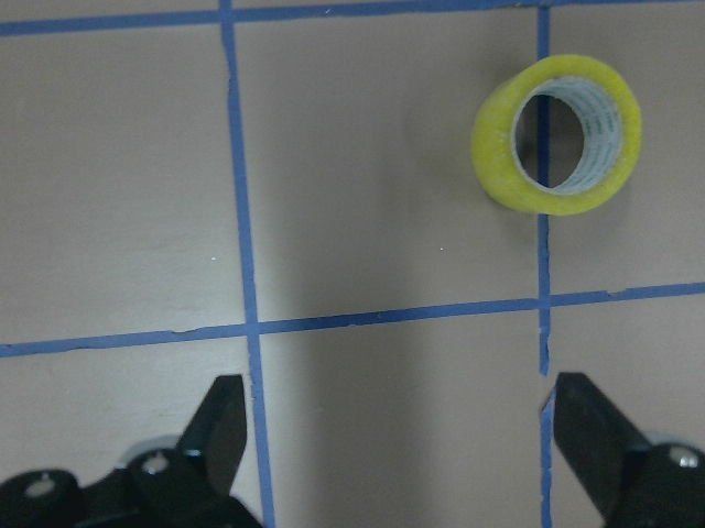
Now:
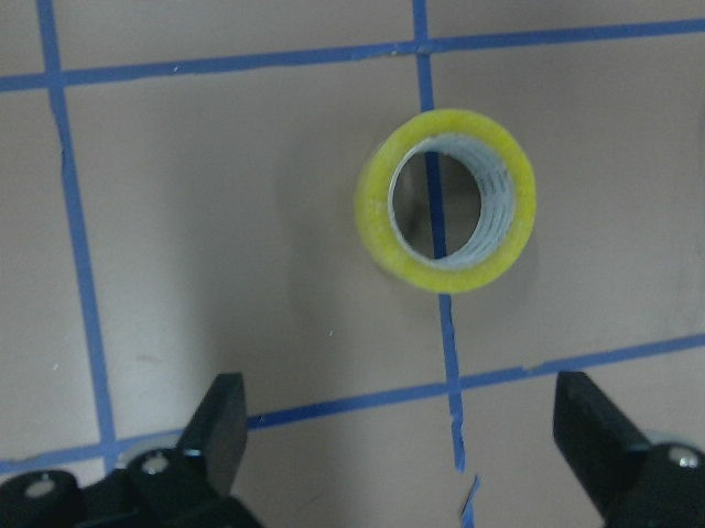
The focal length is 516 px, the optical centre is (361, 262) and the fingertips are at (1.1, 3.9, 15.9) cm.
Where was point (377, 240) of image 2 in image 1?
[498, 166]
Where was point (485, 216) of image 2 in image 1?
[588, 154]
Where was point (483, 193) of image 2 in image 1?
[587, 134]
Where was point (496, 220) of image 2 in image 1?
[601, 157]
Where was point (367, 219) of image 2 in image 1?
[492, 146]
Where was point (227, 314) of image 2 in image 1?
[354, 225]
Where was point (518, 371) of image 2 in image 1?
[603, 294]
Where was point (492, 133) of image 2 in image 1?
[608, 78]
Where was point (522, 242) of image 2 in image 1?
[625, 176]
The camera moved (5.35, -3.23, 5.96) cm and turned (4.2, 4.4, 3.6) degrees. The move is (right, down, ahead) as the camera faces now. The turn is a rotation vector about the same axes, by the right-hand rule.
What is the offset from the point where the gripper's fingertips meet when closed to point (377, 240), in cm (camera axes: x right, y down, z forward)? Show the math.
In image 1: (498, 166)
Lens distortion: small
Without the rotation = (498, 166) rotated by (-4.2, -4.4, -3.6) degrees = (450, 199)
Parallax in x = 450 - 377 = 73 px
Pixels from centre = 450 - 361 = 89 px
Depth = (focal length * move right - pixels from centre * move ahead) / parallax = (516 * 5.35 - 89 * 5.96) / 73 = (2760.6 - 530.44) / 73 = 2230.16 / 73 = 30.6 cm
Right of the camera = (x - centre x) * depth / focal length = (377 - 361) * 30.6 / 516 = 0.9 cm
Down from the camera = (y - centre y) * depth / focal length = (240 - 262) * 30.6 / 516 = -1.3 cm
Offset = (right, down, depth) - fingertips = (0.9, -1.3, 30.6) - (1.1, 3.9, 15.9) = (-0.2, -5.2, 14.7) cm
Between the fingers? no
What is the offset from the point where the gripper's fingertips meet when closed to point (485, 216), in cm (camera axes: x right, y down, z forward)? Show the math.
In image 1: (588, 154)
Lens distortion: small
Without the rotation = (588, 154) rotated by (-4.2, -4.4, -3.6) degrees = (534, 183)
Parallax in x = 534 - 485 = 49 px
Pixels from centre = 534 - 361 = 173 px
Depth = (focal length * move right - pixels from centre * move ahead) / parallax = (516 * 5.35 - 173 * 5.96) / 49 = (2760.6 - 1031.08) / 49 = 1729.52 / 49 = 35.3 cm
Right of the camera = (x - centre x) * depth / focal length = (485 - 361) * 35.3 / 516 = 8.5 cm
Down from the camera = (y - centre y) * depth / focal length = (216 - 262) * 35.3 / 516 = -3.1 cm
Offset = (right, down, depth) - fingertips = (8.5, -3.1, 35.3) - (1.1, 3.9, 15.9) = (7.4, -7.0, 19.4) cm
Between the fingers? no
